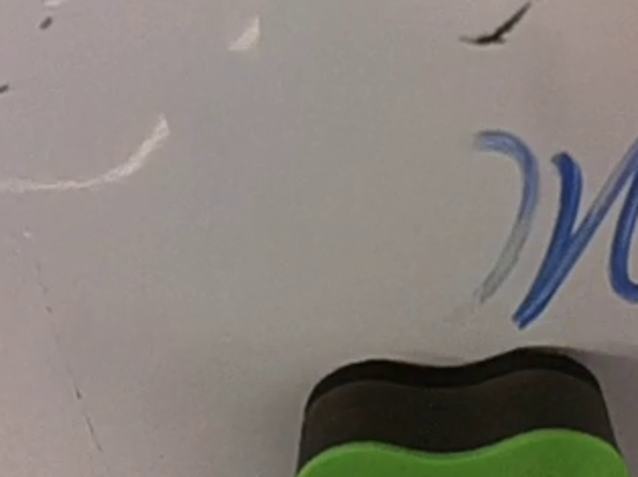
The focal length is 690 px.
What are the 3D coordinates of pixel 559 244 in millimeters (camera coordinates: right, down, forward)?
(26, 1, 73)

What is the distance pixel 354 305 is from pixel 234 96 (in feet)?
0.091

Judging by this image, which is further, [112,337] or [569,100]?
[112,337]

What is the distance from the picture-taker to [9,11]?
0.063m

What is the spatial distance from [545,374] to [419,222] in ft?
0.079

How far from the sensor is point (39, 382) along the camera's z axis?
0.294ft

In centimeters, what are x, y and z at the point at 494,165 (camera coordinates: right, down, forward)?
(1.8, -0.7, 6.8)

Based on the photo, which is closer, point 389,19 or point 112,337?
point 389,19

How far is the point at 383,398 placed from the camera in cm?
7.8

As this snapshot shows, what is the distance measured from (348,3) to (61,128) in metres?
0.033

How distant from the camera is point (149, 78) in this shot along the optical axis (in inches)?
2.60

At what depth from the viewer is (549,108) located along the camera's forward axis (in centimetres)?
6.5

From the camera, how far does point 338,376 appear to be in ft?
0.277

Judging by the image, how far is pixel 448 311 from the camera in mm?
79

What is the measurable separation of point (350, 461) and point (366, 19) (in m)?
0.045

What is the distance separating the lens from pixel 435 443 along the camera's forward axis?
7.1 cm

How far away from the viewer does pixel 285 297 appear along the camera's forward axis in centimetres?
7.9

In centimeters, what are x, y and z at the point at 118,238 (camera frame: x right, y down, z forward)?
(-2.3, 0.0, 7.6)

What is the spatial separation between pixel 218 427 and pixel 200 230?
3.1 cm

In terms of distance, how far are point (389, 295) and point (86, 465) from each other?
0.056 metres
